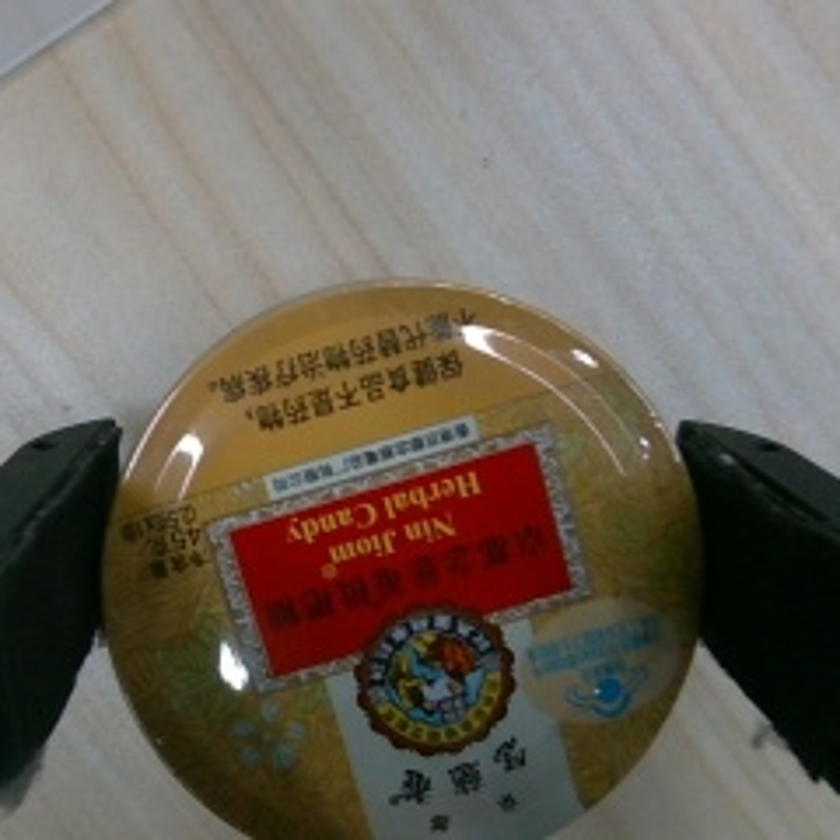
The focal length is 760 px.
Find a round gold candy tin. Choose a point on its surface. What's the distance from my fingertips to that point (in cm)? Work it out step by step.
Where the fingertips would meet: pixel (388, 463), depth ≈ 11.2 cm
Round gold candy tin: pixel (404, 568), depth ≈ 7.6 cm
Ahead = object depth − fingertip depth = 7.6 − 11.2 = -3.6 cm
Right of the fingertips ≈ -0.1 cm
Down from the fingertips ≈ 0.8 cm
Straight-line distance = √(ahead² + right² + down²) = √((-3.6)² + (-0.1)² + 0.8²) = 3.7 cm
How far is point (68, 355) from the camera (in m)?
0.107
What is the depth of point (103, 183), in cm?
10.6
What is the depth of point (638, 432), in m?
0.077
